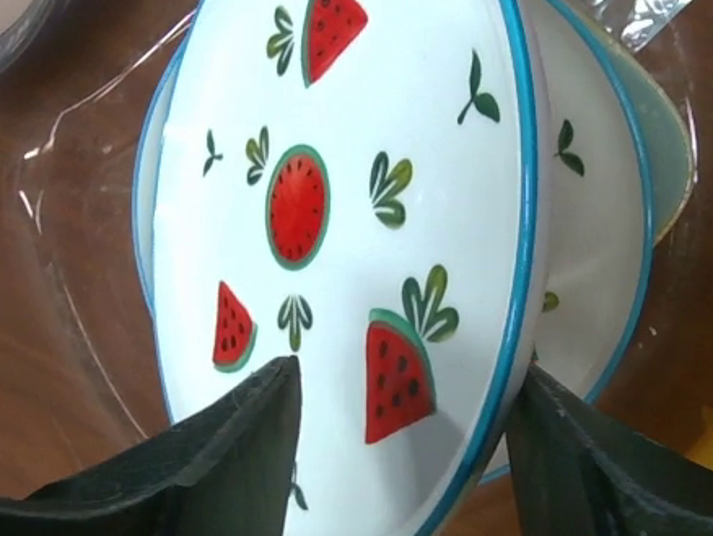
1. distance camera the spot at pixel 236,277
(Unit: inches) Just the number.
9.1
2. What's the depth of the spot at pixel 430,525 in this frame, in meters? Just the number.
0.138
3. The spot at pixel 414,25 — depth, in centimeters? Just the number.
15.5
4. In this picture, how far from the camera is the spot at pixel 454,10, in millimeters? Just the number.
142
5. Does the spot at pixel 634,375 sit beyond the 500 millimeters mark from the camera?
No.
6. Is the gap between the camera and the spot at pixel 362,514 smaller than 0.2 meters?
Yes.
